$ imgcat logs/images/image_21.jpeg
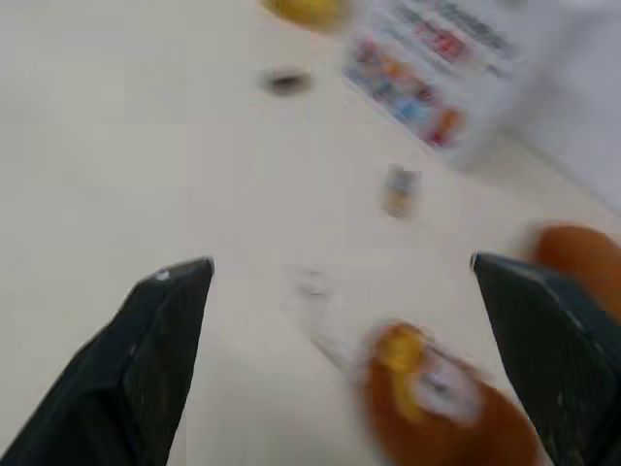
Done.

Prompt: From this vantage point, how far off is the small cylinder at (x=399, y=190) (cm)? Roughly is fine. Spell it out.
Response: Thirty-two centimetres

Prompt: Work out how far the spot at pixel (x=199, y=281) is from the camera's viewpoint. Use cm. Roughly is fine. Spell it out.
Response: Nine centimetres

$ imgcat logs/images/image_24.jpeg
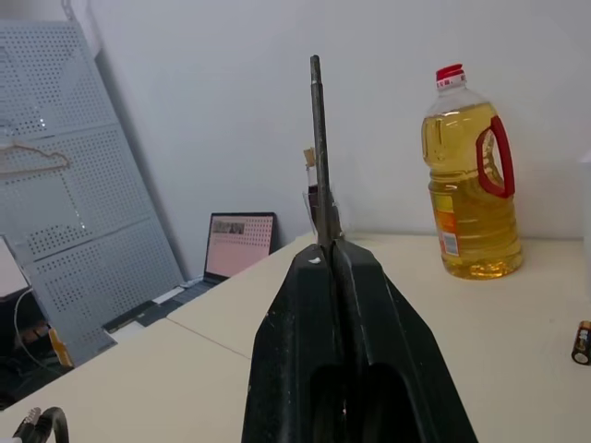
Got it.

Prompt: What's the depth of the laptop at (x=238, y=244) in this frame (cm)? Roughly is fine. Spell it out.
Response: One hundred eight centimetres

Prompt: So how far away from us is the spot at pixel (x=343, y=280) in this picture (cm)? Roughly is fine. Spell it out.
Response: Eight centimetres

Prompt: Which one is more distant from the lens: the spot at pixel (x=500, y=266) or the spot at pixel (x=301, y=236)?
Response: The spot at pixel (x=301, y=236)

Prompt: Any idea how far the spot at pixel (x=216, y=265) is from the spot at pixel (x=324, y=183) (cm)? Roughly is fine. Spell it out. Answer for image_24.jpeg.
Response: One hundred eleven centimetres

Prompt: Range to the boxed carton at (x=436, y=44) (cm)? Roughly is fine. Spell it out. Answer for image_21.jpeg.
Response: Thirty-three centimetres

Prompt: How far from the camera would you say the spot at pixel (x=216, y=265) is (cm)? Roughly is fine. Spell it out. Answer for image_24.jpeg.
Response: One hundred seventeen centimetres

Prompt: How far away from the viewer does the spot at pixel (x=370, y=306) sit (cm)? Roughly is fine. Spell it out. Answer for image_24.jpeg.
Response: Seven centimetres

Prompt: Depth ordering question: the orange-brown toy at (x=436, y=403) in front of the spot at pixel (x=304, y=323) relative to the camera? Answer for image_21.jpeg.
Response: Yes

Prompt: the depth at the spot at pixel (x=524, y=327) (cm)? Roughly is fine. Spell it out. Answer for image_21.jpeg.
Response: Eight centimetres

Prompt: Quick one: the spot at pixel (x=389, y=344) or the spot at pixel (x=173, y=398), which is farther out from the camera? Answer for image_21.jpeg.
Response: The spot at pixel (x=389, y=344)

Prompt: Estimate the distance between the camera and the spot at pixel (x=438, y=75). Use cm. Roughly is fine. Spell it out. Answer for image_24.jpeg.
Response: Forty-four centimetres

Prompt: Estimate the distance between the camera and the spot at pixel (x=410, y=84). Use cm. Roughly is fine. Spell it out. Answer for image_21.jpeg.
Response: Thirty-six centimetres

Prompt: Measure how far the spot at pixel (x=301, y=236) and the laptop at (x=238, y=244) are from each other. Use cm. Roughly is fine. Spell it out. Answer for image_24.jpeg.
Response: Twenty-nine centimetres

